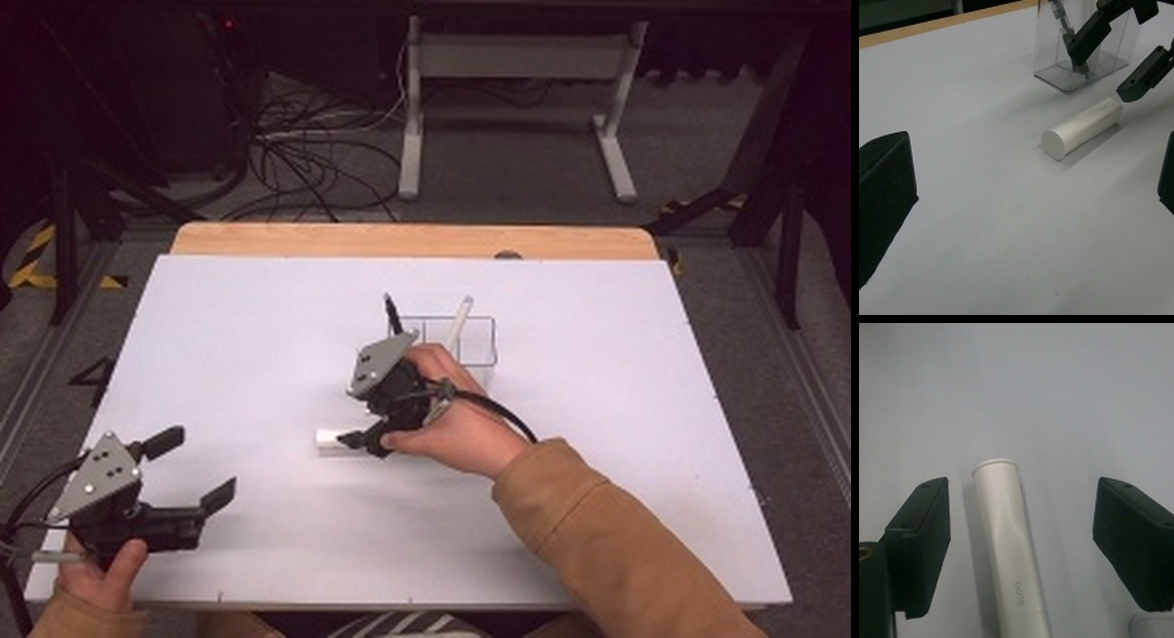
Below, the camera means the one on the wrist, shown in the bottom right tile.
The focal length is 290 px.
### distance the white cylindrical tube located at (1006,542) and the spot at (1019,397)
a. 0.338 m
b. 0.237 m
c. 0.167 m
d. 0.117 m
d.

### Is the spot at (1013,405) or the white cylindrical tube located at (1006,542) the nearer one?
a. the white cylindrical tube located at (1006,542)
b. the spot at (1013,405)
a.

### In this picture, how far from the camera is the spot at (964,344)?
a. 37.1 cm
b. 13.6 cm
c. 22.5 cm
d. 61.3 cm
c.

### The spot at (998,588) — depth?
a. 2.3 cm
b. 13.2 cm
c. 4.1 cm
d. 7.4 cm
b.

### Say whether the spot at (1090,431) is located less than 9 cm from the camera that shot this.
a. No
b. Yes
a.

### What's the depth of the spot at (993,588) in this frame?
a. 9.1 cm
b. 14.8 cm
b.

